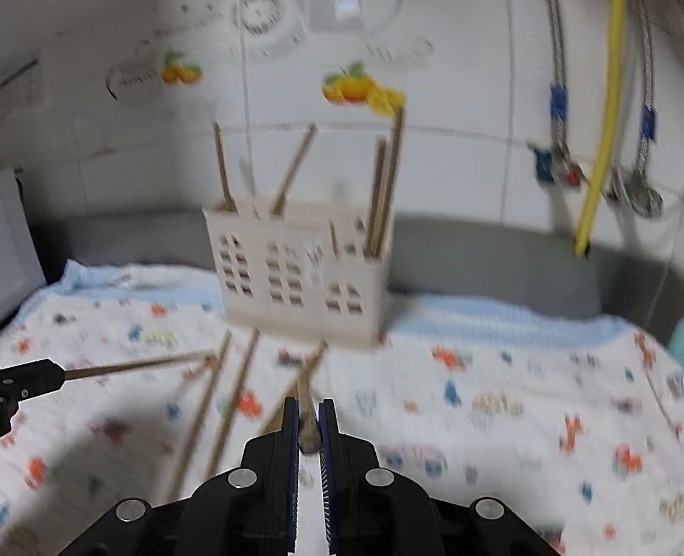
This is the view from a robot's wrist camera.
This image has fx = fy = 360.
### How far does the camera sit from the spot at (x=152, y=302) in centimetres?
Estimated at 46.4 cm.

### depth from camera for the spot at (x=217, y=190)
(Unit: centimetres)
It's 47.9 cm away.

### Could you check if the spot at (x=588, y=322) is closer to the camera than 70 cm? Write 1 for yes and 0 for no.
1

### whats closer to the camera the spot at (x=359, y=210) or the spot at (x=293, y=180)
The spot at (x=359, y=210), by the look of it.

